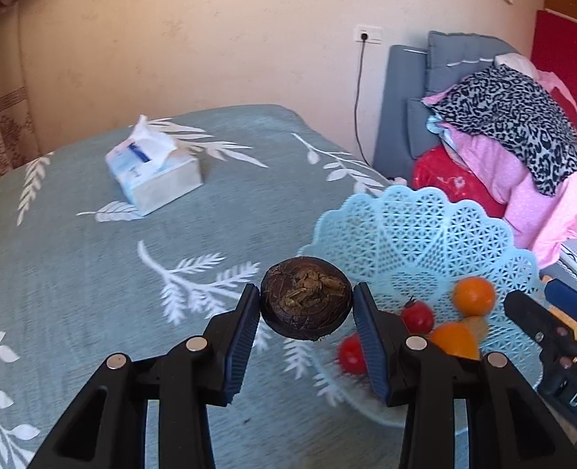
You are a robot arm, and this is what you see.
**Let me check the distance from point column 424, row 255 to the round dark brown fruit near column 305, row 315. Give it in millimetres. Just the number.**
188

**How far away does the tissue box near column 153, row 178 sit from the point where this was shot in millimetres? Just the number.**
287

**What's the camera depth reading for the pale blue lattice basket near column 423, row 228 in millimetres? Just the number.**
253

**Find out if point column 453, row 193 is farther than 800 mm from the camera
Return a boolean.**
True

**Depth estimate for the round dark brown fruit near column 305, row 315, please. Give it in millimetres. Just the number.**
113

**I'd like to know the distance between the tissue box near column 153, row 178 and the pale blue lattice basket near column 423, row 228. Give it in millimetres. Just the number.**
294

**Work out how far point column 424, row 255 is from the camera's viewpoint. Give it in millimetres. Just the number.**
251

